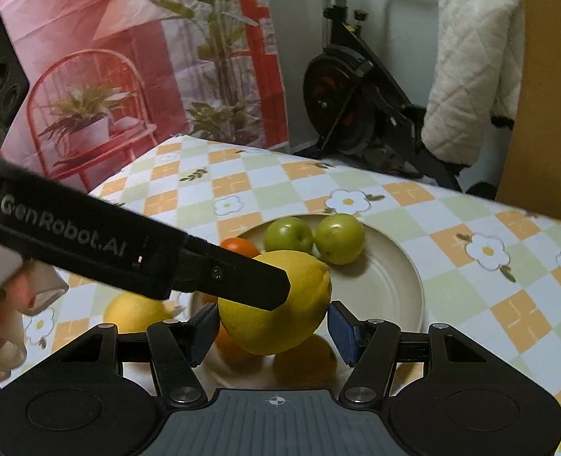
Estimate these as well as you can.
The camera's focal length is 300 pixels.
Which is further off, pixel 452,317 or pixel 210,435? Answer: pixel 452,317
Pixel 114,147 — depth? [inches] Answer: 34.2 inches
How far from the camera would you say pixel 89,116 is? [inches] Answer: 30.1 inches
Looking at this photo, what's the depth of pixel 156,368? [inches] Answer: 2.5 inches
Checking: how far is pixel 341,101 from my camera right now? [inches] Answer: 45.0 inches
So how far away from us is pixel 398,11 in this picture? [inches] Answer: 37.4 inches
